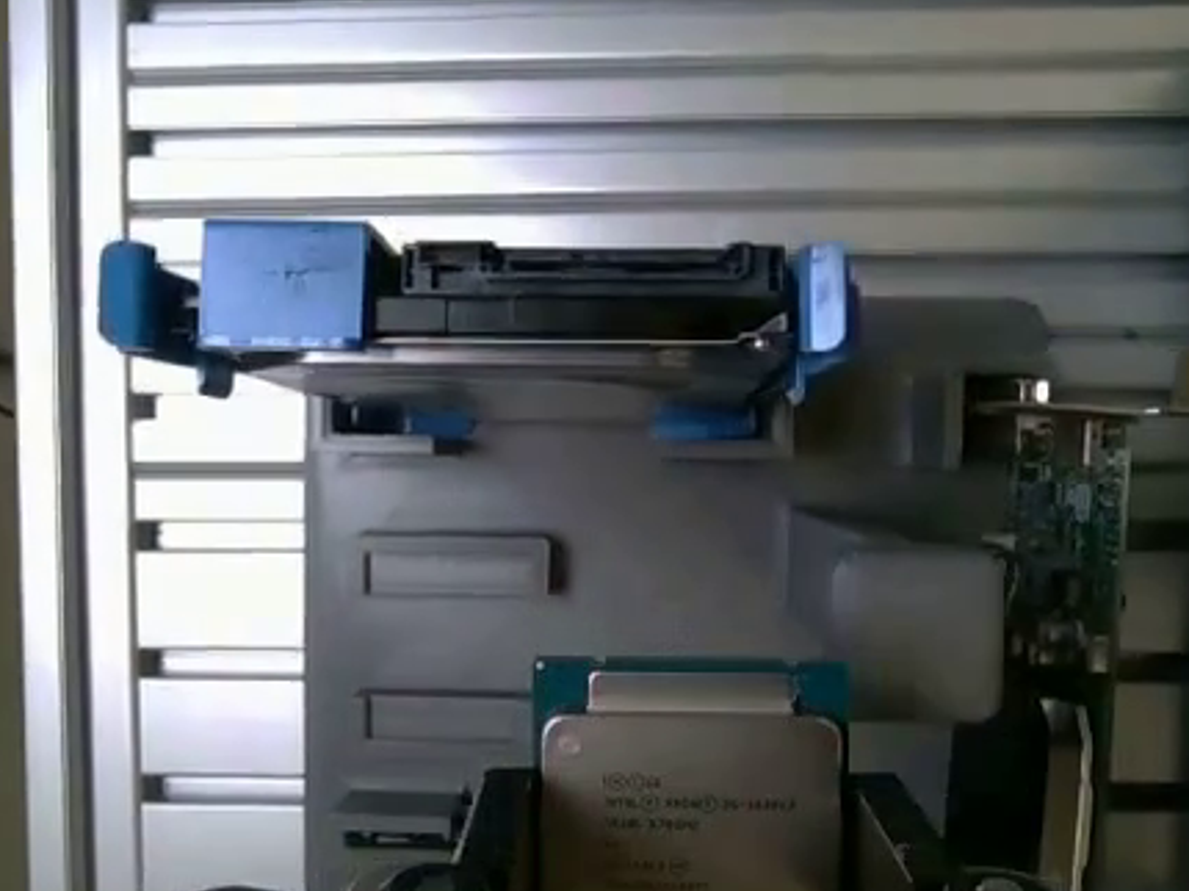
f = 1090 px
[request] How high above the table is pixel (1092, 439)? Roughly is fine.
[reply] approximately 81 mm
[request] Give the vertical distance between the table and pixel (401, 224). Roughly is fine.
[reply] approximately 0 mm
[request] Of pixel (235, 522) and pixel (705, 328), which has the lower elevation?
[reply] pixel (235, 522)
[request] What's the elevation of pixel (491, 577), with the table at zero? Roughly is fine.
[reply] approximately 17 mm
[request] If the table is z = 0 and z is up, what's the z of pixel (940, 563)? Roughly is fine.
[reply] approximately 144 mm
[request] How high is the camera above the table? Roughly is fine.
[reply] approximately 328 mm
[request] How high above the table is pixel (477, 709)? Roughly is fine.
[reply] approximately 18 mm
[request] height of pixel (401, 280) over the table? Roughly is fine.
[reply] approximately 154 mm
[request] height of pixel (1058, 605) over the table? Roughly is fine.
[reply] approximately 69 mm
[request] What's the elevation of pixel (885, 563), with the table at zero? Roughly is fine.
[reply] approximately 143 mm
